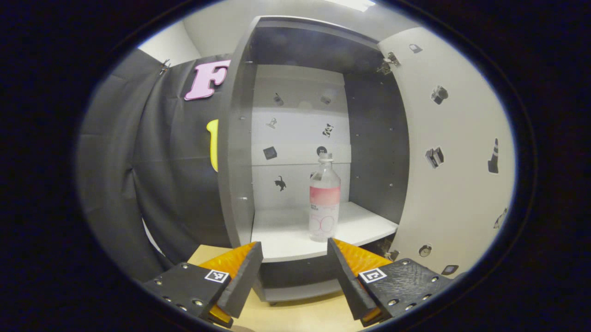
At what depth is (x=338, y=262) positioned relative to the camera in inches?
3.69

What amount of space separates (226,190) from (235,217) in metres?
0.045

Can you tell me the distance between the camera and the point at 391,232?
0.271 meters

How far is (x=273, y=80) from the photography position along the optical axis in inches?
17.92

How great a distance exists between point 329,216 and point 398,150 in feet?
0.816

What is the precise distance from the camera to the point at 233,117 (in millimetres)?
187

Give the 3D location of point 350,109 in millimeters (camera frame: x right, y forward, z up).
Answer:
(214, 500, 262)

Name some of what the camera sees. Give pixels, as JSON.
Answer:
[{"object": "dark cabinet", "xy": [235, 152]}, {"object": "clear bottle", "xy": [324, 203]}, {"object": "cabinet door", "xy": [455, 152]}]

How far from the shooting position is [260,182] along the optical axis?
0.474m

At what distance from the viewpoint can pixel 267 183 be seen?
0.479 metres

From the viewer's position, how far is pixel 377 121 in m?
0.363

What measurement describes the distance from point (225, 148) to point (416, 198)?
0.371 meters

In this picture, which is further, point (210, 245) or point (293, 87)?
point (210, 245)

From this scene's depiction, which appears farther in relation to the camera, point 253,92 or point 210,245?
point 210,245

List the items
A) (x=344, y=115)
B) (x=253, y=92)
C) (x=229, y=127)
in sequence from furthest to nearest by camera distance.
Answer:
(x=344, y=115) → (x=253, y=92) → (x=229, y=127)

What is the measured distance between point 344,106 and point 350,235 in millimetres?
518

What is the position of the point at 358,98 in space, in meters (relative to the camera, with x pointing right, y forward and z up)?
(0.226, 0.438, 0.287)

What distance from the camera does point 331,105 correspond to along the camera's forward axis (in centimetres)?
50.9
